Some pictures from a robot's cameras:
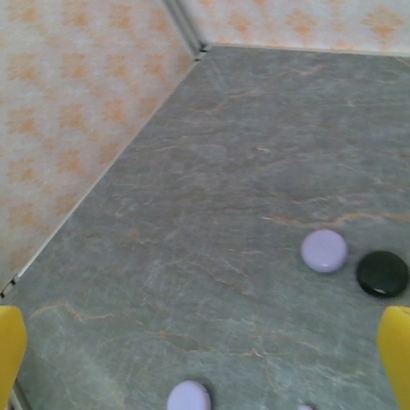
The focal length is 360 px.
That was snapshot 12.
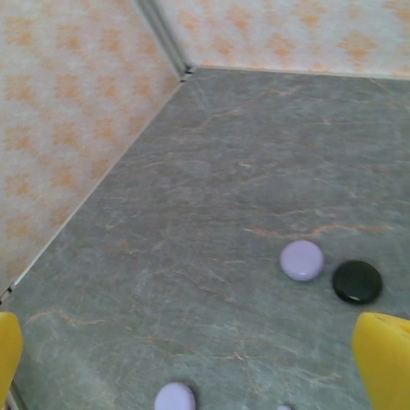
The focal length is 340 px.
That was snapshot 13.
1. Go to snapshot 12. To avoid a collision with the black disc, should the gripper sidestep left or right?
Left.
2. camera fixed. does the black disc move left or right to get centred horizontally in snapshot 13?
Left.
